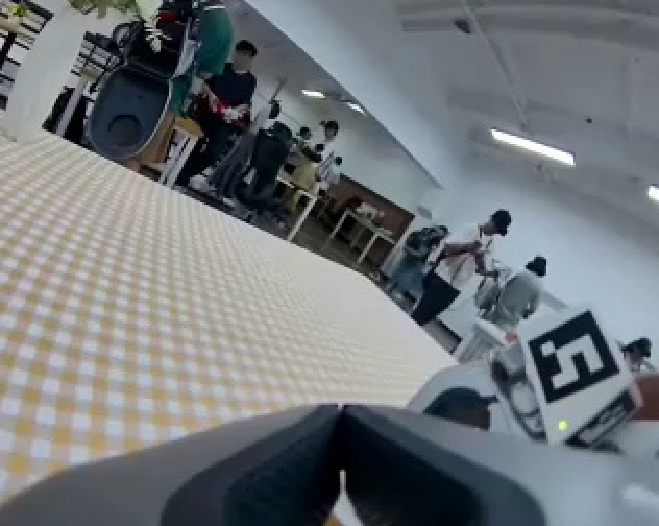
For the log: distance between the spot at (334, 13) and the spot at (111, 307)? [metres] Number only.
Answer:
4.229
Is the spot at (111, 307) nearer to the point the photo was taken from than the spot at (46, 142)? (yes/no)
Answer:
yes
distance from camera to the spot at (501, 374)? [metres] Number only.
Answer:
0.224
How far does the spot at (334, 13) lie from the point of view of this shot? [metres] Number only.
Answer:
3.161
